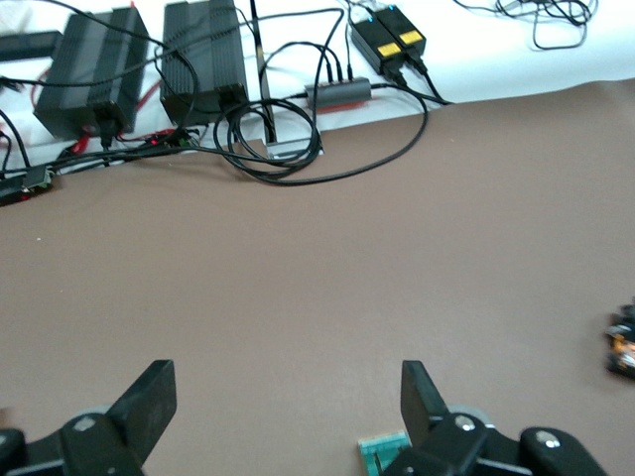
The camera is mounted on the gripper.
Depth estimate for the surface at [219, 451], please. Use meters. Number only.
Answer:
0.360
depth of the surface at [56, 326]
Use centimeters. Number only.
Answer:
43.2
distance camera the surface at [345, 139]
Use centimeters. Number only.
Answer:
54.1
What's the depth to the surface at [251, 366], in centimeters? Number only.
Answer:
39.8
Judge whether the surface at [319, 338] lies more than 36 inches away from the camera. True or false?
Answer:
false
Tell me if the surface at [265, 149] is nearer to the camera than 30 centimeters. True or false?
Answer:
false
